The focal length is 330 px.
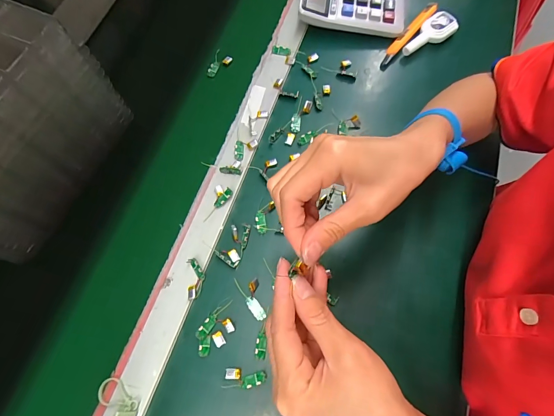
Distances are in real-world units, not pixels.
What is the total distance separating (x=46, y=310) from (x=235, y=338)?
0.301 m

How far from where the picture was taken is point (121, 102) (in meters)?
0.463

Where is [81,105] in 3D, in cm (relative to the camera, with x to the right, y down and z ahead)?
(-23.9, -12.5, 40.9)

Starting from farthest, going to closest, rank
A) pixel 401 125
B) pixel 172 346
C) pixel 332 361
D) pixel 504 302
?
pixel 401 125 > pixel 172 346 > pixel 504 302 > pixel 332 361

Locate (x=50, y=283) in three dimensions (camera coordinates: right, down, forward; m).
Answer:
(-0.328, 0.110, 0.483)

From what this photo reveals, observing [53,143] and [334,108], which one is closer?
[53,143]

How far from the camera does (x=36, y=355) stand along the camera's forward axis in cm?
43.5

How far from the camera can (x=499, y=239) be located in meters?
0.283

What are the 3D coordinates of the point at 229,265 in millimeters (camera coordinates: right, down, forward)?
(-54, 66, 382)

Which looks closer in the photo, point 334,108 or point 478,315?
point 478,315

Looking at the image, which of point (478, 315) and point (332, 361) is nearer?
point (332, 361)

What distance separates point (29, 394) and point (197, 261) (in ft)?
0.875

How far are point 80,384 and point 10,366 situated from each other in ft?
0.278

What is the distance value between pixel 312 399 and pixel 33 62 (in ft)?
1.293

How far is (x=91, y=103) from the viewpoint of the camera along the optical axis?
1.380 ft

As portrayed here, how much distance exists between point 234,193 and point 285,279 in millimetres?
215

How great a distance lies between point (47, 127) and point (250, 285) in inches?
11.45

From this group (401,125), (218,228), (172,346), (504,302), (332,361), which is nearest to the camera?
(332,361)

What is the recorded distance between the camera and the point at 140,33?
1387mm

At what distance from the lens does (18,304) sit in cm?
45.3

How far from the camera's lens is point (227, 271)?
0.379m

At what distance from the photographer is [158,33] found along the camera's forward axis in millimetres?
1409

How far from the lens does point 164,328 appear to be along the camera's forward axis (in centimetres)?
36.6
